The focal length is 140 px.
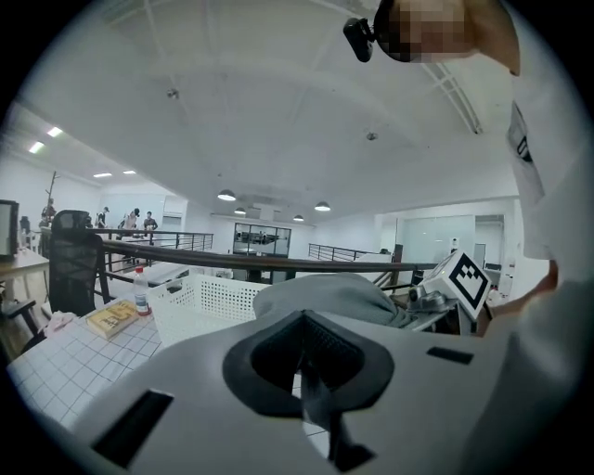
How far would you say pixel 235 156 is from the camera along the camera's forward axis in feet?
11.364

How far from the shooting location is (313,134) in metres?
2.613

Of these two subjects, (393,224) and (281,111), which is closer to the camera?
(281,111)

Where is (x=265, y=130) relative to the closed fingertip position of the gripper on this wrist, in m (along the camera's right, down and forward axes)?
(-0.719, -2.458, 2.468)

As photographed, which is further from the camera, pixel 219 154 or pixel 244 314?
pixel 219 154

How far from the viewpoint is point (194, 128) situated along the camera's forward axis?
225.2 cm

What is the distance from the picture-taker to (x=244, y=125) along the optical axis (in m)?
2.416

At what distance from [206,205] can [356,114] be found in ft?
20.639

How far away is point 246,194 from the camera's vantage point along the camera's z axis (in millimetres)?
6044

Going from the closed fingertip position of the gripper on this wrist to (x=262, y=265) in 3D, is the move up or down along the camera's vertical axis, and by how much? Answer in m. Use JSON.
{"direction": "down", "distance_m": 0.098}

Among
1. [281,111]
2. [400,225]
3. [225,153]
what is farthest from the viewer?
[400,225]

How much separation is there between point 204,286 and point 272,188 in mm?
5468

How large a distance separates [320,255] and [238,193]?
4970mm

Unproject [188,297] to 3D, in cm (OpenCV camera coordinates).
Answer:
(-41.3, 22.0, 42.5)

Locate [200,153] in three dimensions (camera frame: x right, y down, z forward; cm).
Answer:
(-279.3, -246.8, 315.9)

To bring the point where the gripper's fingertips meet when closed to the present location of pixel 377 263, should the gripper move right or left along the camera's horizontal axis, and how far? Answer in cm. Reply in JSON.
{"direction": "right", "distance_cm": 61.7}

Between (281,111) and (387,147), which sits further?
(387,147)

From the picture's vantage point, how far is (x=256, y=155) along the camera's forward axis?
11.358 ft

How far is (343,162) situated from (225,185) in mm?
4603

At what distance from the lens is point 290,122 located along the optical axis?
2.361 meters

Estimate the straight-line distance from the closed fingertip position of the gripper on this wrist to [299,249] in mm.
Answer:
7909

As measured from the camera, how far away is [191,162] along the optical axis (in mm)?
3175

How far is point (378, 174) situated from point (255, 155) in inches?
138.69

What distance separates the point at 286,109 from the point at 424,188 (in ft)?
11.046

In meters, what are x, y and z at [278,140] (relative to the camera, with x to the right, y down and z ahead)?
(-0.458, -2.348, 2.895)

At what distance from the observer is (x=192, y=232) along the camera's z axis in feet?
16.260

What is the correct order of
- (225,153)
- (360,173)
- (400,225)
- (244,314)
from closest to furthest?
1. (244,314)
2. (225,153)
3. (360,173)
4. (400,225)
